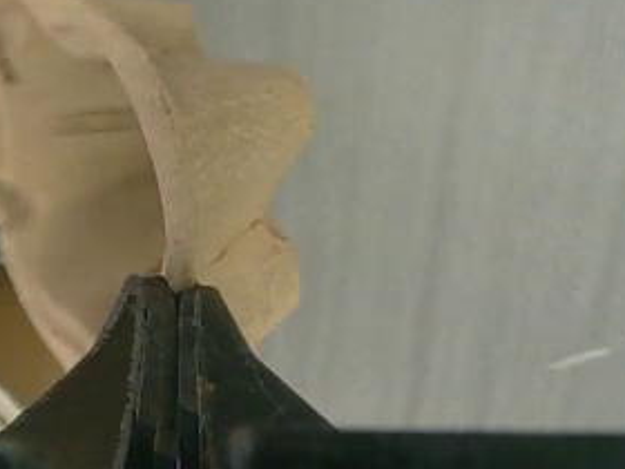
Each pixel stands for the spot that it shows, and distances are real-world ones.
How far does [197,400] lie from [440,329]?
290 millimetres

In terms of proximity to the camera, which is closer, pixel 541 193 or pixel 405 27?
pixel 405 27

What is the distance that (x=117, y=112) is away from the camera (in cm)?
20.9

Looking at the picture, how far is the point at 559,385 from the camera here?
1.245 feet

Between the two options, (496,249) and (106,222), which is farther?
(496,249)

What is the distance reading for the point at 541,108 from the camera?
32.3 centimetres

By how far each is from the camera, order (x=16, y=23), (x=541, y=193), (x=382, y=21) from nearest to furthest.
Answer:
(x=16, y=23)
(x=382, y=21)
(x=541, y=193)

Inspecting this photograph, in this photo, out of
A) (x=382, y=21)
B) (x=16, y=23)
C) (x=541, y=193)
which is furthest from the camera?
(x=541, y=193)

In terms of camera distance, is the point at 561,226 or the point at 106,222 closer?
the point at 106,222

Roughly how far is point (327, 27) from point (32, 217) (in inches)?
5.89

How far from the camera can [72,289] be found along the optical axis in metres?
0.194

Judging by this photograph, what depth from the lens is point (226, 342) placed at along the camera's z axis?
0.111m

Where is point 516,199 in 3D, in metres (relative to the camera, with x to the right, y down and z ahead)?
(0.075, -0.013, 0.341)

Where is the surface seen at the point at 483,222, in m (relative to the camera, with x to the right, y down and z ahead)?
(0.064, -0.005, 0.348)

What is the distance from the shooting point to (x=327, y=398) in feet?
1.305

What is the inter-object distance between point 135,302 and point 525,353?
0.902 ft

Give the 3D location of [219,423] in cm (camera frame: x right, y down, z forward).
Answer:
(-0.9, 1.8, 8.5)

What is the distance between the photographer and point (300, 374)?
0.393 m

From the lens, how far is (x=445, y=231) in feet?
1.152

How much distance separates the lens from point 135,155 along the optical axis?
21.5cm

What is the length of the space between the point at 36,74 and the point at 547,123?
7.68 inches

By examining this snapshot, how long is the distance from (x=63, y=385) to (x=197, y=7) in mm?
246

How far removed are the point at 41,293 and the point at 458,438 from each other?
0.173 metres
